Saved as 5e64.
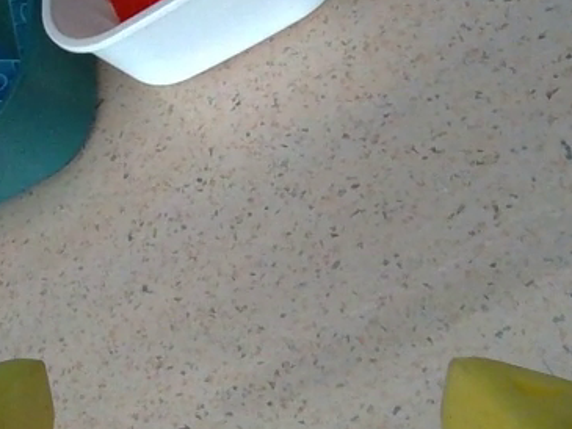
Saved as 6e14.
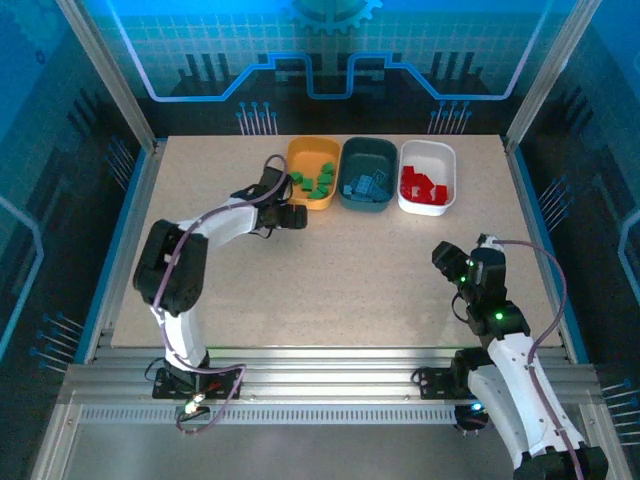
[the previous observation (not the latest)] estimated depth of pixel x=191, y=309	28.0 centimetres
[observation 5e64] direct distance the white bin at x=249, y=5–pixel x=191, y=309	14.0 centimetres
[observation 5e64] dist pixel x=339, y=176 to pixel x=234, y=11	8.8 centimetres
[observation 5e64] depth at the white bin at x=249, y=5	27.0 centimetres
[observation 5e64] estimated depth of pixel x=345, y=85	28.0 centimetres
